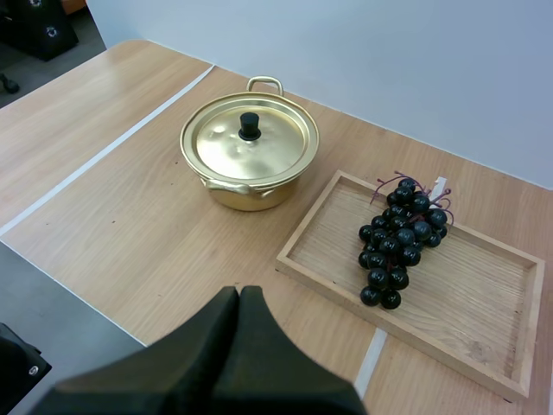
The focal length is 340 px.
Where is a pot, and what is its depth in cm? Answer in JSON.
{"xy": [249, 156], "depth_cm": 39.1}
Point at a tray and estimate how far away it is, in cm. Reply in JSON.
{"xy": [484, 347], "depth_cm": 33.2}
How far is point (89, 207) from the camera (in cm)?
43.4
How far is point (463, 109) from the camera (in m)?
0.455
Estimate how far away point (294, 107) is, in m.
0.447
